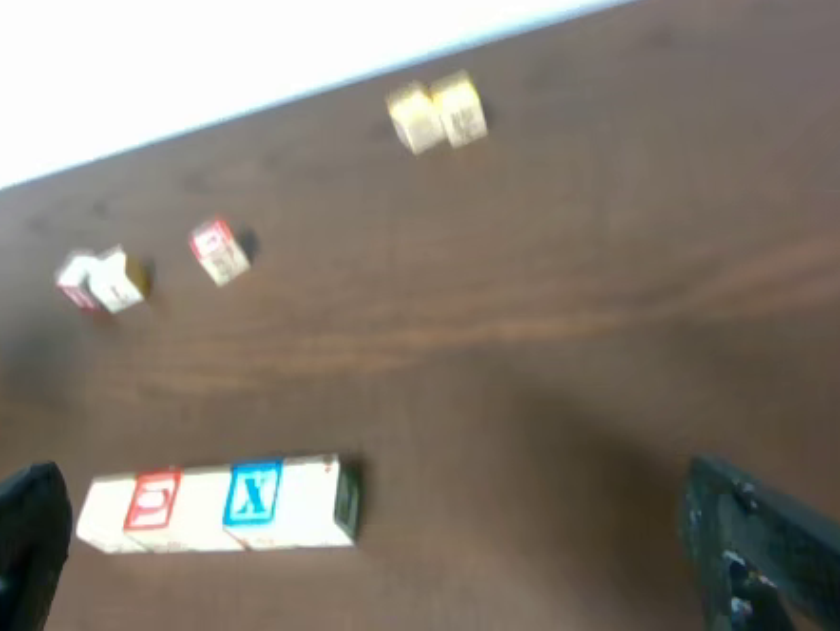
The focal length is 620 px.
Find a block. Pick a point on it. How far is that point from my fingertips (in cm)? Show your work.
Where the fingertips would meet: pixel (360, 512), depth ≈ 9.5 cm
Block: pixel (411, 107), depth ≈ 46.8 cm
Forward = object depth - fingertip depth = 46.8 - 9.5 = 37.3 cm
Right of the fingertips ≈ 3.8 cm
Down from the fingertips ≈ -17.0 cm
Distance = √(forward² + right² + down²) = √(37.3² + 3.8² + (-17.0)²) = 41.2 cm
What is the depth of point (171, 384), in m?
0.41
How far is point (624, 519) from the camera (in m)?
0.26
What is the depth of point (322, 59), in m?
0.58
